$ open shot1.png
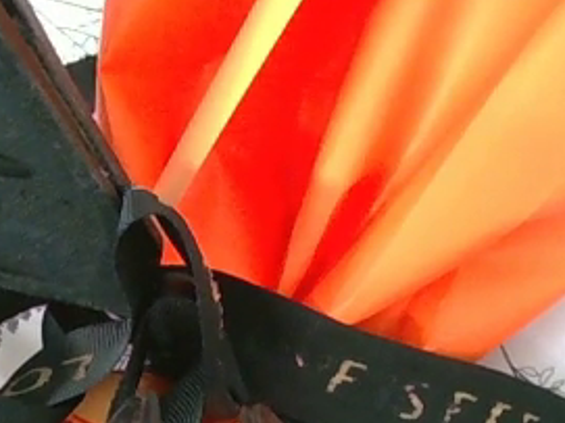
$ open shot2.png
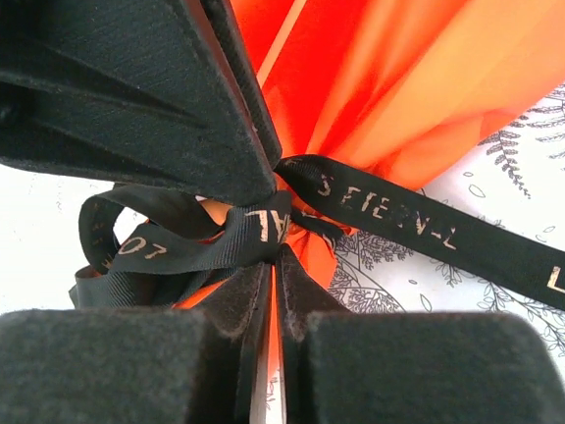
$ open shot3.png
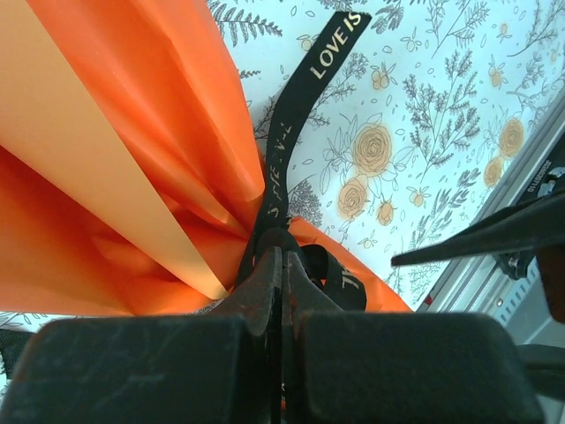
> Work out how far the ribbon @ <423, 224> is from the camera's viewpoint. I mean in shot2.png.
171 mm
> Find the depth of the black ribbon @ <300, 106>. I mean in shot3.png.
232 mm
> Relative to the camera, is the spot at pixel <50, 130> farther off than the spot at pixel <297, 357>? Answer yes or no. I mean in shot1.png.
No
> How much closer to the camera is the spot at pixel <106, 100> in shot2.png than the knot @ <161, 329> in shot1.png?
78 mm
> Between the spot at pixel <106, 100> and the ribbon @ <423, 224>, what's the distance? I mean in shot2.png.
137 mm
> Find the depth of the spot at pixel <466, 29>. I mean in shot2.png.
139 mm
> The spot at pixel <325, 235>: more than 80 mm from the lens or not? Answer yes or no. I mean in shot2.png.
Yes
